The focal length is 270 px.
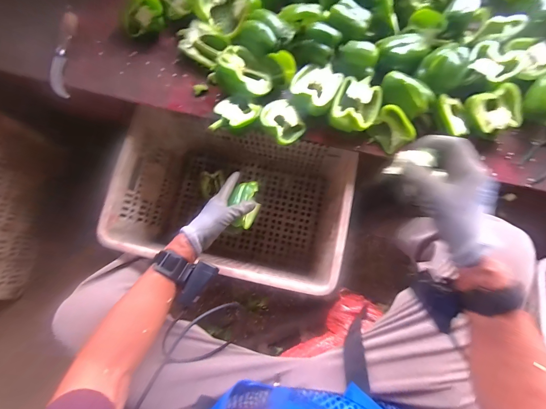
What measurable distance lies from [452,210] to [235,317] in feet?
2.499

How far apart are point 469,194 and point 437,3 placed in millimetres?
538

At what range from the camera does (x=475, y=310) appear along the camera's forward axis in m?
0.293

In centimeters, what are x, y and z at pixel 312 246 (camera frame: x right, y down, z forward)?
(12.9, 14.0, 88.2)

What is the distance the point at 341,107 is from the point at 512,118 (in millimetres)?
334

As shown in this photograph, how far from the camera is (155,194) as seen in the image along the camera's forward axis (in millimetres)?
873

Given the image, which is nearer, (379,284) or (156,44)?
(156,44)

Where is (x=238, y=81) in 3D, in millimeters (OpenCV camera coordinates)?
(-69, -243, 530)

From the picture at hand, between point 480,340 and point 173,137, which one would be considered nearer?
point 480,340

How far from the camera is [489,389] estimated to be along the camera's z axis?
0.983 feet

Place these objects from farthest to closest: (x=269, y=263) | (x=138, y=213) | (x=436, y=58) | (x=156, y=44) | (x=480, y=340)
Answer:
(x=269, y=263) > (x=138, y=213) > (x=156, y=44) > (x=436, y=58) > (x=480, y=340)

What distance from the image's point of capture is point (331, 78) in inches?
21.23

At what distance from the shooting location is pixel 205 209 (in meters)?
0.488

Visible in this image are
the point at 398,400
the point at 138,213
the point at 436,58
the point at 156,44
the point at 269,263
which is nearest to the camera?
the point at 398,400

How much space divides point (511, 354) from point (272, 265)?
2.179 feet

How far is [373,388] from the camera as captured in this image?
0.388 meters

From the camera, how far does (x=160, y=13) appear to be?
62.7cm

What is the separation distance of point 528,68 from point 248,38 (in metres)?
0.588

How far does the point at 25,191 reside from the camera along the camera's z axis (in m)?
1.125

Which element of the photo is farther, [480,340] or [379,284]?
[379,284]

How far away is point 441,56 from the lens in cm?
50.9

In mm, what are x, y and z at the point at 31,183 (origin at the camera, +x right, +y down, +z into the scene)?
(-1047, -89, 1165)

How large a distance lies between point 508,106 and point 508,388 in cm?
50.9
